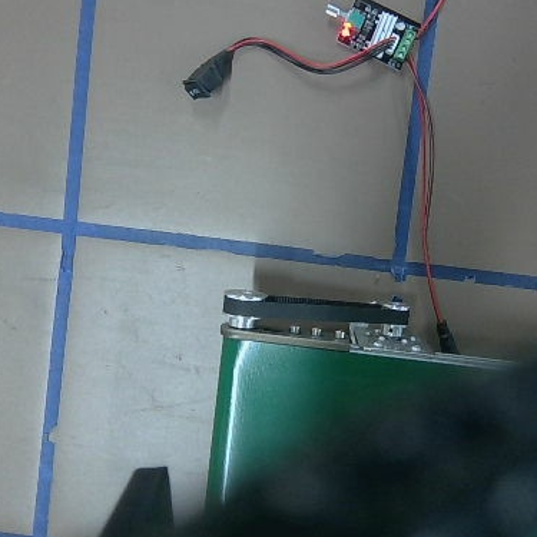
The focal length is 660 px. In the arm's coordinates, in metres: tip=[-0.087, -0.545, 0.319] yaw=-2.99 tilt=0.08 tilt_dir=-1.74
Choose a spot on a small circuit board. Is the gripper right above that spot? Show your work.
Small circuit board: at (377, 32)
Spot straight below the gripper: (367, 478)
Gap right in the image ≈ 0.038 m
Gap up in the image ≈ 0.190 m
Image right, in the arm's axes = (cos(yaw), sin(yaw)) = (cos(-2.99), sin(-2.99)) = (-0.989, -0.151)
Image up, in the arm's axes = (-sin(yaw), cos(yaw)) = (0.151, -0.989)
Move = gap right × image right + gap up × image up = 0.038 × (-0.989, -0.151) + 0.190 × (0.151, -0.989) = (-0.009, -0.194) m
New position = tip + move = (-0.087, -0.545) + (-0.009, -0.194) = (-0.096, -0.739) m
Distance to move = √((-0.009)² + (-0.194)²) = 0.194 m
Lined up (within 0.02 m)? 0.194 ≥ 0.02, so no
